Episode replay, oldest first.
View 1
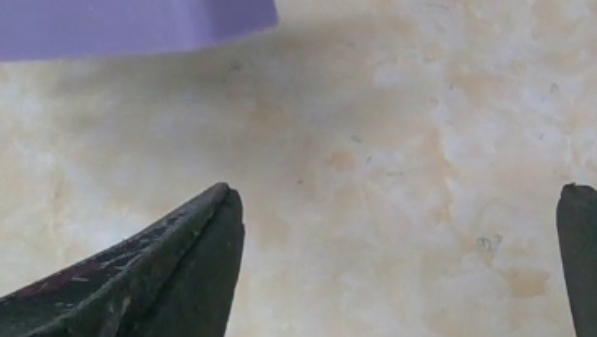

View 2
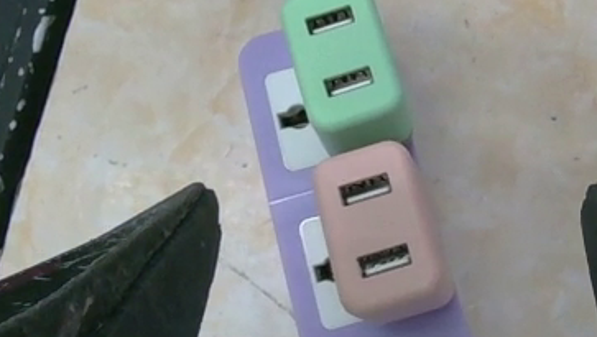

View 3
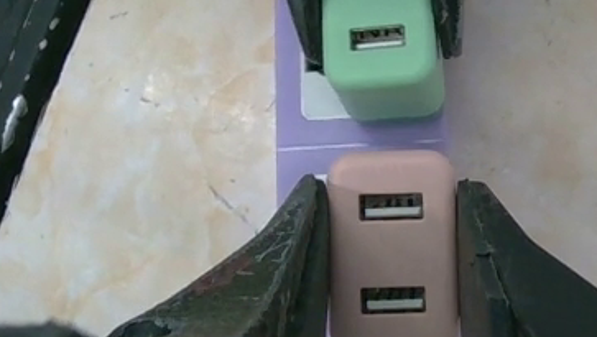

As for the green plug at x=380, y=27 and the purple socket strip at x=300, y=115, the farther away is the purple socket strip.
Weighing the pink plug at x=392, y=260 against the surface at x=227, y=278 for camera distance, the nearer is the surface at x=227, y=278.
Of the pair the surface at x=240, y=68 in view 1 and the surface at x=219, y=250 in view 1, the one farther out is the surface at x=240, y=68 in view 1.
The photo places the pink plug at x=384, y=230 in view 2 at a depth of 17.1cm.
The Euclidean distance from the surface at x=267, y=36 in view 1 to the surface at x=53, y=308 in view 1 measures 33.3cm.
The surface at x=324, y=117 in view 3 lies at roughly 20.6cm from the camera.
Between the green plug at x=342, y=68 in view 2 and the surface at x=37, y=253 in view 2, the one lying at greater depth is the surface at x=37, y=253 in view 2.
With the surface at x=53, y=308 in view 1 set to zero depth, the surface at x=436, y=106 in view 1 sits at 28.0cm.
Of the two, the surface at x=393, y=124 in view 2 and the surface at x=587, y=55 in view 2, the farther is the surface at x=587, y=55 in view 2.
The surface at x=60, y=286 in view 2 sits 9.8cm from the camera.
